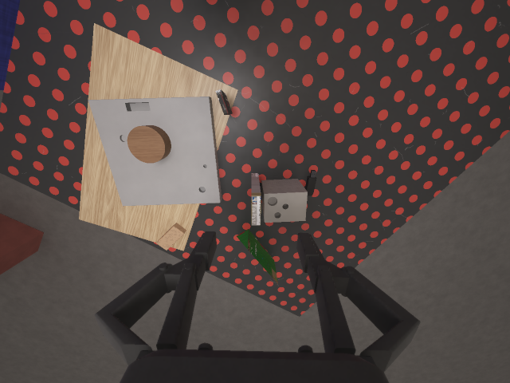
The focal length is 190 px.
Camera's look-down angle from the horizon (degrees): 68 deg
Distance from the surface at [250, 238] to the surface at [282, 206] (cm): 11 centimetres
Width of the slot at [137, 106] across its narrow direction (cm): 1 centimetre
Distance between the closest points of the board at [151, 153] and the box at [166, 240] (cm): 5 centimetres
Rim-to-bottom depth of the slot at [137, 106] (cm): 1 centimetre
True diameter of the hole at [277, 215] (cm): 1 centimetre
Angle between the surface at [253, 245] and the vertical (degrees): 0 deg
